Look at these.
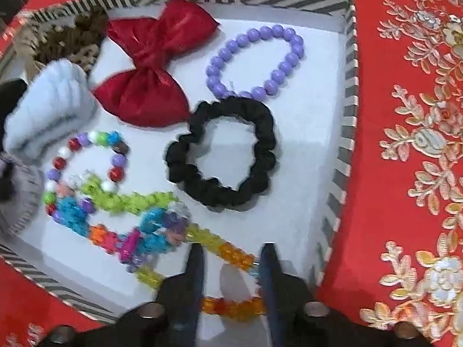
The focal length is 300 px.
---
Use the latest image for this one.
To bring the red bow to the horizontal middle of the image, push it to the right.
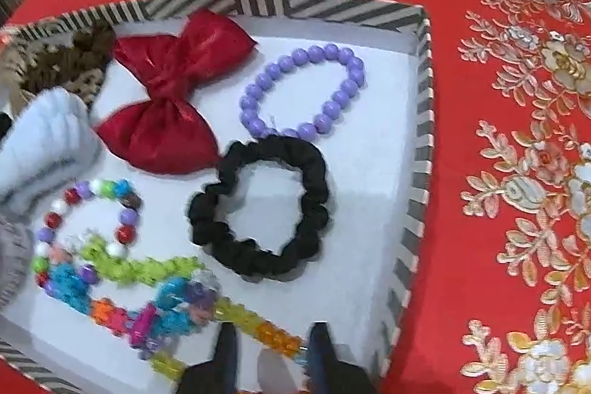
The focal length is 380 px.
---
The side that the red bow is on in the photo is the left.
